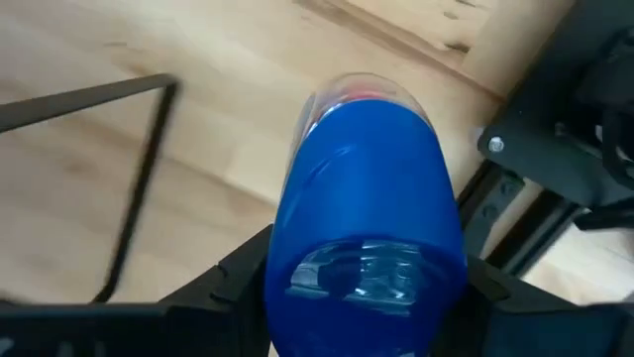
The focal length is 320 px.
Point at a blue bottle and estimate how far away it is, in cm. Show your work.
Location: (367, 264)
Edge pixels: (276, 215), (458, 215)
Span in pixels = 458 - 276 = 182 px
Real span ~ 3.6 cm
Depth = focal length * real span / span in pixels = 320 * 3.6 / 182 = 6.3 cm
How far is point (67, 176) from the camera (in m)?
0.23
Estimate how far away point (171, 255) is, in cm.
26.0
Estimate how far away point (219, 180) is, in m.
0.23
